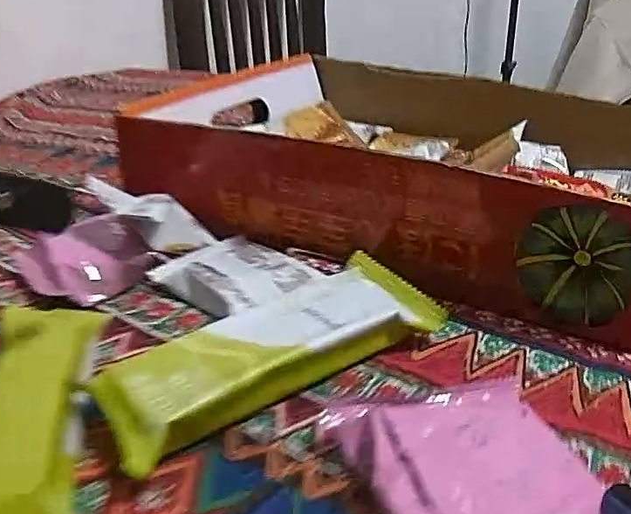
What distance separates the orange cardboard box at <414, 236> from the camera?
It's roughly 306 mm from the lens.
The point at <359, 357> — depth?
It's about 261 mm away.
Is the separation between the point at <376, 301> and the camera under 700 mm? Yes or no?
Yes.
